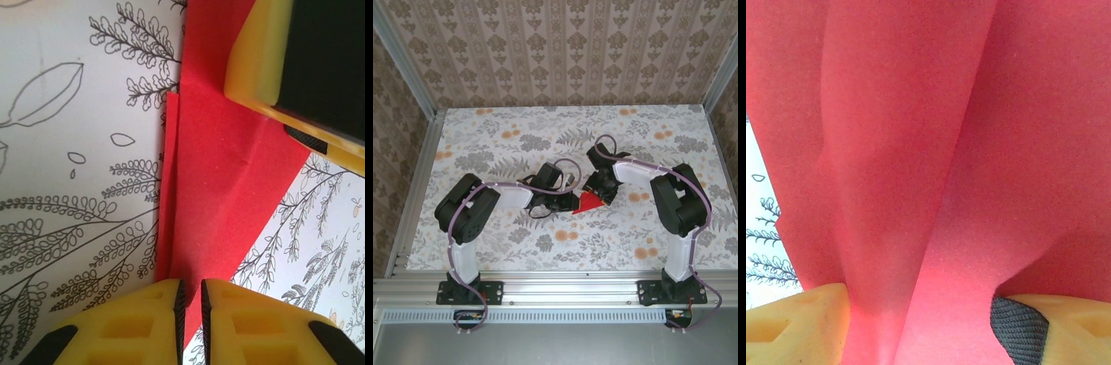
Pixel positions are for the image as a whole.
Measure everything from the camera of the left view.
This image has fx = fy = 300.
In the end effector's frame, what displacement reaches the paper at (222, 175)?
1.0 centimetres to the right, then 3.0 centimetres up, then 2.2 centimetres forward.
